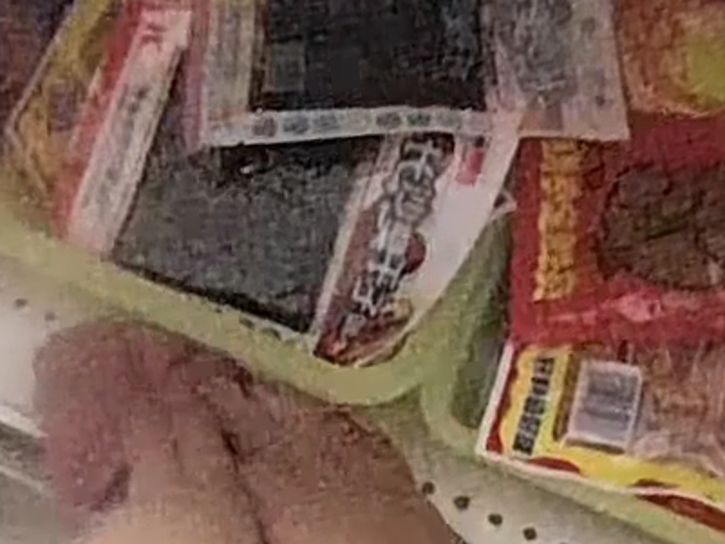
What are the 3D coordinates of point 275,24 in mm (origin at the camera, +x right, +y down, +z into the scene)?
(-36, -104, 488)

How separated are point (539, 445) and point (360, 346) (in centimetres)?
7.9

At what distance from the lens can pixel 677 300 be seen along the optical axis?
44.3cm

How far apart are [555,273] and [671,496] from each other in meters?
0.10

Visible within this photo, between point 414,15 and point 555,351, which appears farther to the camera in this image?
point 414,15

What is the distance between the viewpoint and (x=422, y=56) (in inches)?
18.76

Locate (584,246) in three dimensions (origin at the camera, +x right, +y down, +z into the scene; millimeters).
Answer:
(87, -10, 459)

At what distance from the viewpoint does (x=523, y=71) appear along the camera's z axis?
46.9cm

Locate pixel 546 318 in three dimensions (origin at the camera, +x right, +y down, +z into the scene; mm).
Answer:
(70, 18, 446)

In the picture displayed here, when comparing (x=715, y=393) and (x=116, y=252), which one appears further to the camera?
(x=116, y=252)

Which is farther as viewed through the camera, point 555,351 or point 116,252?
point 116,252

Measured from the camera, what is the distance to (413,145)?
465 millimetres

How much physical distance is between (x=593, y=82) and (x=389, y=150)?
0.09 meters

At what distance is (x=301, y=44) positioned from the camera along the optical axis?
0.48 meters

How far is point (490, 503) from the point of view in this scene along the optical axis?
46.9 centimetres

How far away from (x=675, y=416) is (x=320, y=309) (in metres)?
0.14

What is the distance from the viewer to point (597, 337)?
0.44 meters

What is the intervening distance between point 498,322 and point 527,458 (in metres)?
0.06

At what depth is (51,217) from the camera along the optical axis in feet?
1.58

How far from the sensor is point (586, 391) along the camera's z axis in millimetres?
430

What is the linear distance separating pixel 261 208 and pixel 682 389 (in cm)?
18.2
